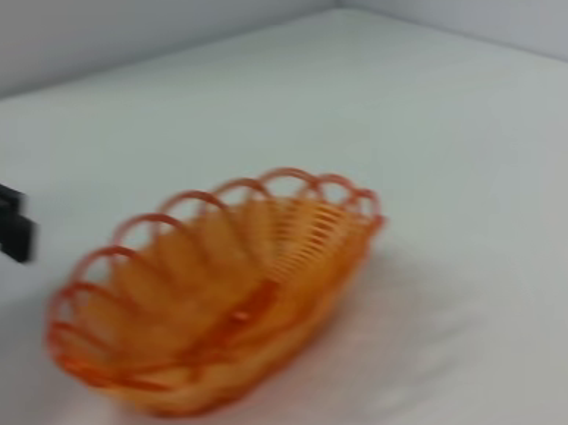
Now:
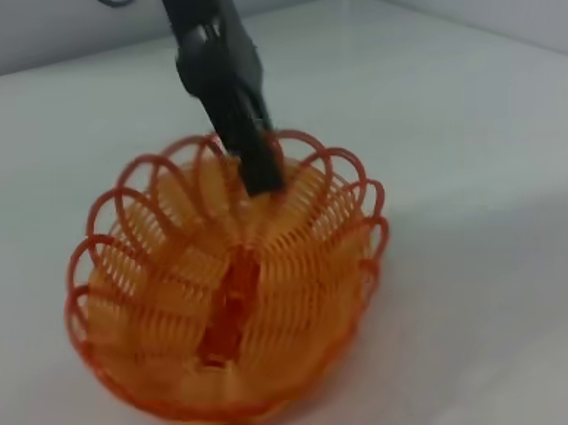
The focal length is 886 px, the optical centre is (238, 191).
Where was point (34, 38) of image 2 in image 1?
[34, 61]
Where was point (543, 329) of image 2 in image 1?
[540, 322]
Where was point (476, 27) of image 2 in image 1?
[467, 35]
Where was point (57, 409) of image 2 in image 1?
[70, 416]
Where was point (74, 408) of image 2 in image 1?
[86, 414]
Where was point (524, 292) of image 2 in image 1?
[521, 288]
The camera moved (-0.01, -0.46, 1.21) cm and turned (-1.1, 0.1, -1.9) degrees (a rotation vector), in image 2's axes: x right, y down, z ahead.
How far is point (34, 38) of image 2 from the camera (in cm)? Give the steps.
Same point in image 1: (34, 61)
Lens distortion: small
With the camera's turn undone = (34, 61) rotated by (1.1, -0.1, 1.9) degrees = (36, 37)
Shift in x = 36 − 34 = 2 px, too small to triangulate
Estimated depth ≈ 86.6 cm
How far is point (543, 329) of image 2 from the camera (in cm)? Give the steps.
Same point in image 1: (540, 322)
Lens distortion: small
With the camera's turn undone = (540, 322) rotated by (1.1, -0.1, 1.9) degrees = (533, 314)
Shift in y = 314 − 329 = -15 px
Pixels from centre = 314 − 191 = 123 px
Depth = (focal length × move down − pixels from centre × move ahead) ÷ shift = (886 × (-0.46) − 123 × 1.21) ÷ (-15) = (-407.56 − 148.83) ÷ (-15) = -556.39 ÷ (-15) = 37.1 cm
